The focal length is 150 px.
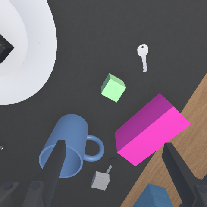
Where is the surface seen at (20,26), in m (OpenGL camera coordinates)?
(-0.142, 0.131, -0.264)

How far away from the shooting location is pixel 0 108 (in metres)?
0.327

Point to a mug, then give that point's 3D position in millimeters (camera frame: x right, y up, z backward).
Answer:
(74, 140), at (-48, -62, -257)

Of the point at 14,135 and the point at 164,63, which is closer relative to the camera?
the point at 164,63

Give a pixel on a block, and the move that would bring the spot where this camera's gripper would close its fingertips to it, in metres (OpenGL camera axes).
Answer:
(113,87), offset (0.007, 0.064, -0.136)

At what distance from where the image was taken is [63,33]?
27.2 cm

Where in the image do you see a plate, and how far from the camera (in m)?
[25,56], 0.283 m

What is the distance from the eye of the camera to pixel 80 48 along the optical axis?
282 mm

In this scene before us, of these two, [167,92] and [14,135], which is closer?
[167,92]

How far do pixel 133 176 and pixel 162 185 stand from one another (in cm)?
136.2

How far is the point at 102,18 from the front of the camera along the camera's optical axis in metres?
0.263

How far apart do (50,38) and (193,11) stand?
9.69 inches

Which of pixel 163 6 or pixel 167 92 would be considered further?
pixel 167 92

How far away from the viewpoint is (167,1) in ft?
0.834

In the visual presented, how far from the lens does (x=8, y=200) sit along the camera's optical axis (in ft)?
0.269

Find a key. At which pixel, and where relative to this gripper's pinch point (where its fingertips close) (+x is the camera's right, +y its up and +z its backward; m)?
[143, 54], offset (0.064, 0.127, -0.155)

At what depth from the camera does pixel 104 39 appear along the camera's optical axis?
10.88 inches

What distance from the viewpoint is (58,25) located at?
0.877ft

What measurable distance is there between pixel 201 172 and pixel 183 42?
5.250ft

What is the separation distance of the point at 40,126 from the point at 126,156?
0.650 ft

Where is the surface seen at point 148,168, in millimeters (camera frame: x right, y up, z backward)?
(414, -607, -1430)
